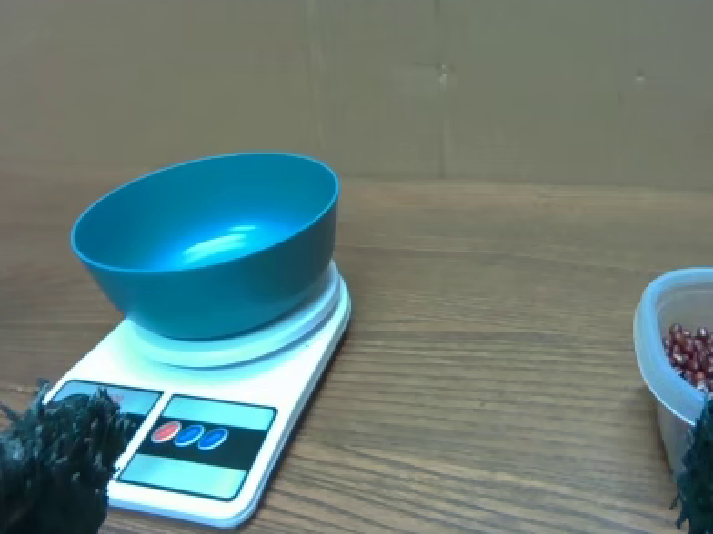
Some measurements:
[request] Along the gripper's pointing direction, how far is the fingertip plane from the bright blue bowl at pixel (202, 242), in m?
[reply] Roughly 0.327 m
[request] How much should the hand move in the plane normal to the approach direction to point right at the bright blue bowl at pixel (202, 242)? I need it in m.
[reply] 0.160 m to the left and 0.137 m down
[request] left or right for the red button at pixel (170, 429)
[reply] Left
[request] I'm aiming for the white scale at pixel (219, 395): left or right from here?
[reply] Left
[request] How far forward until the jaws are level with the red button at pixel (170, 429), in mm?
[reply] Roughly 167 mm
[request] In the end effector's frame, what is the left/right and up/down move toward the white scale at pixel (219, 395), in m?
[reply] 0.110 m to the left and 0.164 m down
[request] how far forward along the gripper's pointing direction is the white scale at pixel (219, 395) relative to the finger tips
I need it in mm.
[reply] Roughly 190 mm
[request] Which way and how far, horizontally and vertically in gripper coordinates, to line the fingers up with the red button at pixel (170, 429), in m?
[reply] 0.131 m to the left and 0.169 m down
